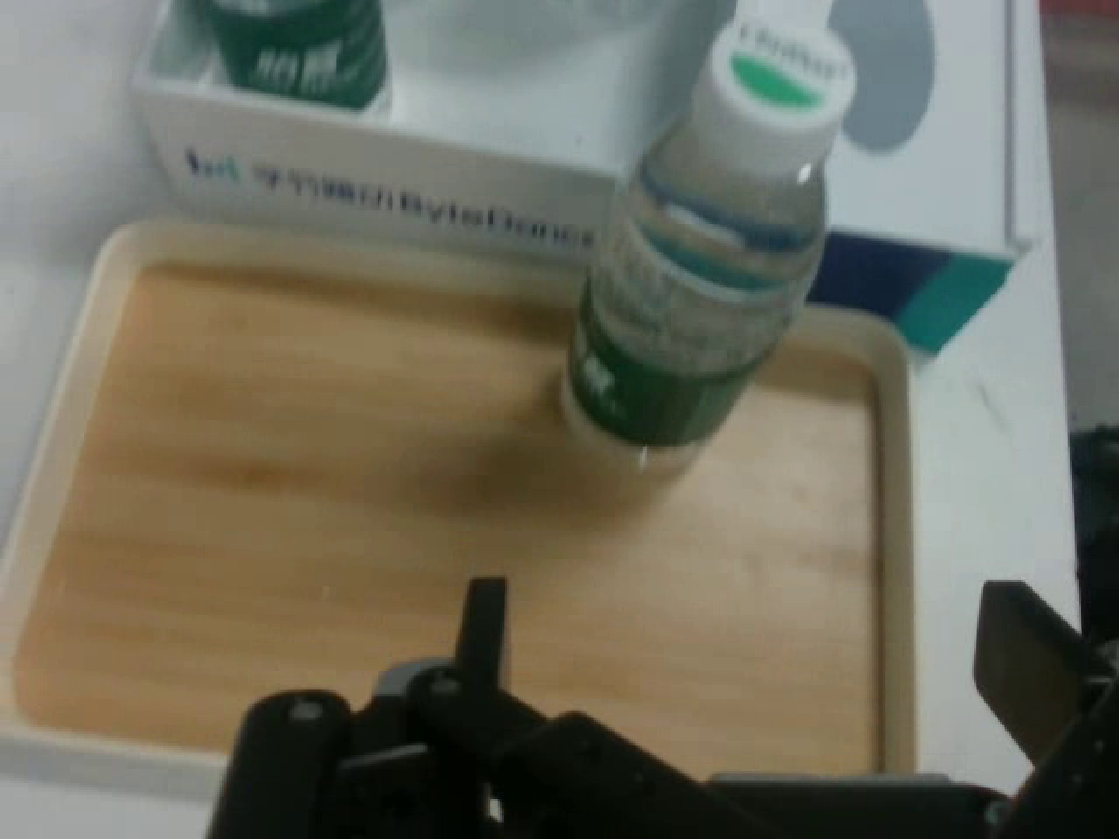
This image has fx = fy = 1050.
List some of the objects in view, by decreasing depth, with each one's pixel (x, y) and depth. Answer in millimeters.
white cardboard box: [511, 124], 443 mm
wooden tray: [268, 464], 379 mm
plastic water bottle: [712, 247], 257 mm

